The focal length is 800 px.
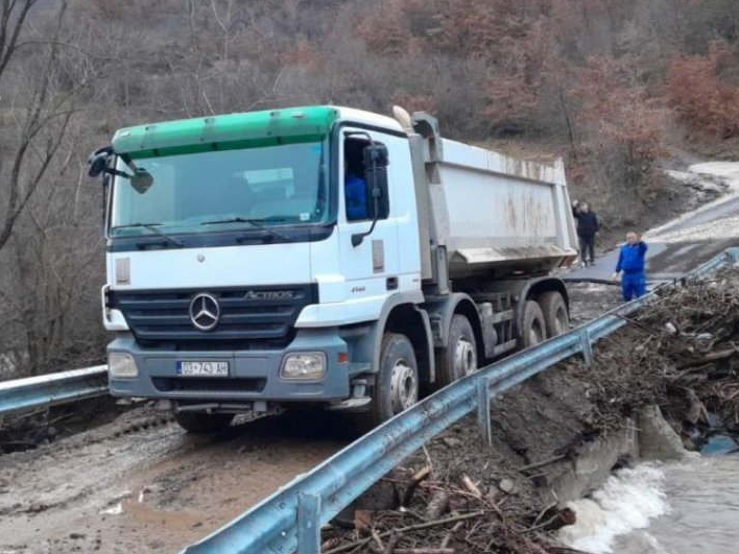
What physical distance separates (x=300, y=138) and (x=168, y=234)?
1.29 m

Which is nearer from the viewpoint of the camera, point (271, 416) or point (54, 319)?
point (271, 416)

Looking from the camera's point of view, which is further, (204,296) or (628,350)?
(628,350)

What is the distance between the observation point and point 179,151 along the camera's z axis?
21.6 ft

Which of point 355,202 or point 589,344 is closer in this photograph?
point 355,202

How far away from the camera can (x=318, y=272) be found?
603 centimetres

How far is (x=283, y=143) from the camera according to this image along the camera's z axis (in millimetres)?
6335

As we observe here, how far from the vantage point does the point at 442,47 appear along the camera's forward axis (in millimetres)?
51616

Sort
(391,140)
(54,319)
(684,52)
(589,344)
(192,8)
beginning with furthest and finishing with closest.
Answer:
1. (684,52)
2. (192,8)
3. (54,319)
4. (589,344)
5. (391,140)

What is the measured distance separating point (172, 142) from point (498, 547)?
13.5 ft

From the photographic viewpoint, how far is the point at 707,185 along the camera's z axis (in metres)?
32.2

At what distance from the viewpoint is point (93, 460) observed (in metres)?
7.01

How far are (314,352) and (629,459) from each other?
4.91 metres

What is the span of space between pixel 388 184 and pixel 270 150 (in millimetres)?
1113

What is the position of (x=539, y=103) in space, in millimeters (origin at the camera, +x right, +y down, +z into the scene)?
(8814, -8996, 41702)

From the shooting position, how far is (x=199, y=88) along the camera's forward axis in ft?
57.3

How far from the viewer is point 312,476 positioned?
3.85 meters

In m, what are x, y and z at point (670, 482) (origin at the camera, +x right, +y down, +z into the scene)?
(3.23, 2.21, 8.50)

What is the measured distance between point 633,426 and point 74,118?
10.9m

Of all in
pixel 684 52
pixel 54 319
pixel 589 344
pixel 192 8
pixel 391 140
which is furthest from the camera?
pixel 684 52

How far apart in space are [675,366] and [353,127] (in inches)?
255

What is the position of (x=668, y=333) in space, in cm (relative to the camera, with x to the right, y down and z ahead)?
(423, 80, 1126)

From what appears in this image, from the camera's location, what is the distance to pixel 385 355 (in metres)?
6.74
